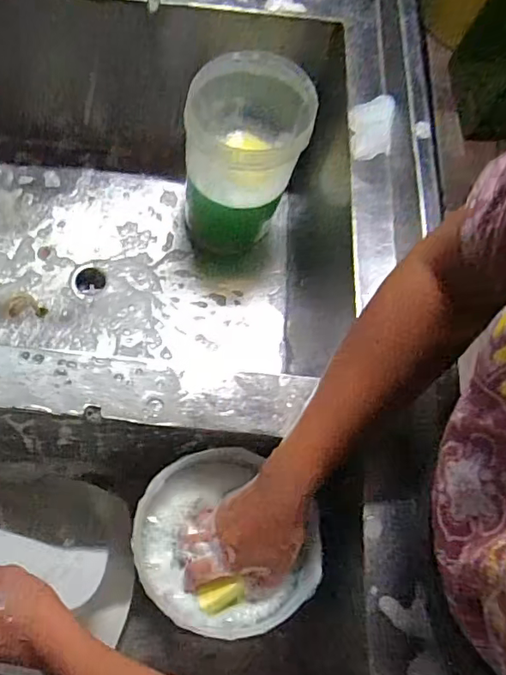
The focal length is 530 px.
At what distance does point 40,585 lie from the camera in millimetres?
381

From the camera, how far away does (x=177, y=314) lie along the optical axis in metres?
0.83

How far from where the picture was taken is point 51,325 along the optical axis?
0.77 meters

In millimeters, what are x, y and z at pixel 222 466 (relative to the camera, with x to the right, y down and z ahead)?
(-38, 132, 522)

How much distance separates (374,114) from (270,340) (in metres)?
0.31

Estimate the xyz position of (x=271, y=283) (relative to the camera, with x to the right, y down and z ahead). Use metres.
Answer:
(0.010, -0.076, 0.889)

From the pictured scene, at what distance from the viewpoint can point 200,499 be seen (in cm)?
50.9

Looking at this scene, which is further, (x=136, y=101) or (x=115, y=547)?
(x=136, y=101)

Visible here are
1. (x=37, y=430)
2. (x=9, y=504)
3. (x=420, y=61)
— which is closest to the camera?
(x=37, y=430)

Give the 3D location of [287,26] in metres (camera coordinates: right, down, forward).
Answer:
(0.025, -0.402, 0.792)

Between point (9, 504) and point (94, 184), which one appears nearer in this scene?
point (9, 504)

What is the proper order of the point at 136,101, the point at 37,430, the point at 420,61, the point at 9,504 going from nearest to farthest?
the point at 37,430 → the point at 9,504 → the point at 420,61 → the point at 136,101

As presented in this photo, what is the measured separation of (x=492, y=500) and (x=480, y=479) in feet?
0.04

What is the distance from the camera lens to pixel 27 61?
0.79 metres

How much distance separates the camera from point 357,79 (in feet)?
2.40

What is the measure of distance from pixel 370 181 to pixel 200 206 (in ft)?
1.14

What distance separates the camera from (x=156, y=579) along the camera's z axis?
0.46 meters

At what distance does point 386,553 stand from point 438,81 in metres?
2.12

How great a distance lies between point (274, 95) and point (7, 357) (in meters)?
0.55

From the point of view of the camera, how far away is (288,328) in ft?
2.79

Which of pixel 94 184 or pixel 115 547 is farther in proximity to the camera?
pixel 94 184

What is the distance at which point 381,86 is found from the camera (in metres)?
0.73

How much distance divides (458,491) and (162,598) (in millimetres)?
279
